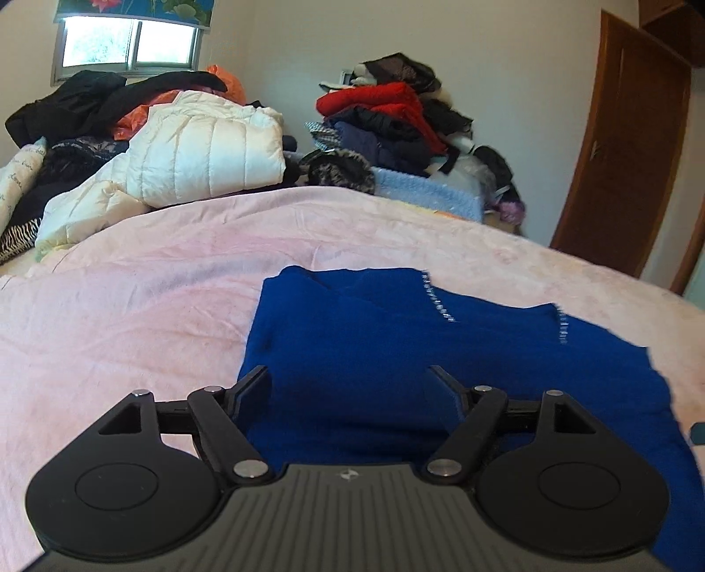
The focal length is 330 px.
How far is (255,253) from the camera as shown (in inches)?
13.49

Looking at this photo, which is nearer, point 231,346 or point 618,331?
point 231,346

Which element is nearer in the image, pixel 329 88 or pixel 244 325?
pixel 244 325

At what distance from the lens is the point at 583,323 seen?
0.341m

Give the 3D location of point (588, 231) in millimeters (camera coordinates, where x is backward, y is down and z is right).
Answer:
(-1771, -411, 1602)

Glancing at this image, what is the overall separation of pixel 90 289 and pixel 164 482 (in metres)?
0.312

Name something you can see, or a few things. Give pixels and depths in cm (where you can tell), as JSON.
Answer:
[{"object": "blue garment", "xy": [397, 343]}, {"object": "pink blanket", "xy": [132, 308], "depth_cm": 25.2}, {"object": "white puffer jacket", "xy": [207, 154], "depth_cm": 47.4}]

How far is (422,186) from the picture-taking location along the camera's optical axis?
846 mm

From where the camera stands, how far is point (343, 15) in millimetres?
1786

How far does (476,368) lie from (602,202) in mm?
2203

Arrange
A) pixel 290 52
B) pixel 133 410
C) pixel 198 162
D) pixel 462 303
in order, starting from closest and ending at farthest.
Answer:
pixel 133 410 → pixel 462 303 → pixel 198 162 → pixel 290 52

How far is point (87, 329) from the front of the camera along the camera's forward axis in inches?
8.50

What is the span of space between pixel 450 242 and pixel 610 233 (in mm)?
2040

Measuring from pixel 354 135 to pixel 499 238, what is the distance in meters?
1.194

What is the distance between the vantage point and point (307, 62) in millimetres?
2060

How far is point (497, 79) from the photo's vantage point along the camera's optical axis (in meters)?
1.638

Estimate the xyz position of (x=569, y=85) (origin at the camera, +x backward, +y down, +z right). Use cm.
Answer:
(-146.8, -134.2, 141.8)

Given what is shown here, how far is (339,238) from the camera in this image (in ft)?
1.426
